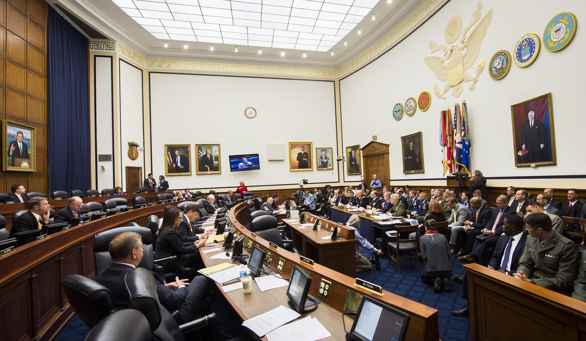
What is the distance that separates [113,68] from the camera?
11.1 m

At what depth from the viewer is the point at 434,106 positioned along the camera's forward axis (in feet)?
30.8

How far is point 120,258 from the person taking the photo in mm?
1950

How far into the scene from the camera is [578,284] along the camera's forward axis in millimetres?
2340

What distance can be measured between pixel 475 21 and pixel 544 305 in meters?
8.54

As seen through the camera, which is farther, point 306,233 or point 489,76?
point 489,76

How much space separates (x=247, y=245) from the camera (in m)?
3.53

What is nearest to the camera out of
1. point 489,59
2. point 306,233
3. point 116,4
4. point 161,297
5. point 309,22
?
point 161,297

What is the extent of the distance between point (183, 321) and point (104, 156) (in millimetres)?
10931

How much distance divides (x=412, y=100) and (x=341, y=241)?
819cm

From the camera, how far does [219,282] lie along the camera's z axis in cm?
249

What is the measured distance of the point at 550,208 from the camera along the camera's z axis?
4.89 m

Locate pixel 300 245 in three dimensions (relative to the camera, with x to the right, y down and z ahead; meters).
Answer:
(0.16, 1.61, 5.88)

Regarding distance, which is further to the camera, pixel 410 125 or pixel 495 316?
pixel 410 125

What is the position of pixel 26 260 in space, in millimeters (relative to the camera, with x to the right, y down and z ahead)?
(-2509, 849, 2562)

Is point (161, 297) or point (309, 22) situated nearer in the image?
point (161, 297)

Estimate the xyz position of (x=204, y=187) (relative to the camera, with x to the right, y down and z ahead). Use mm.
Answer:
(-4368, 821, 13383)

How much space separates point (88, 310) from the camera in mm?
1350

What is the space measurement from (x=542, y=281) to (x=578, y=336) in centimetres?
110

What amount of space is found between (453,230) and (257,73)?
39.8ft

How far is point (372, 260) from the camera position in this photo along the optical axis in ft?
17.3

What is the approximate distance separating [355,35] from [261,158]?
7.39m

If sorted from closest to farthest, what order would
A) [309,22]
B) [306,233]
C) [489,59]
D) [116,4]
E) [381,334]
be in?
[381,334], [306,233], [489,59], [116,4], [309,22]
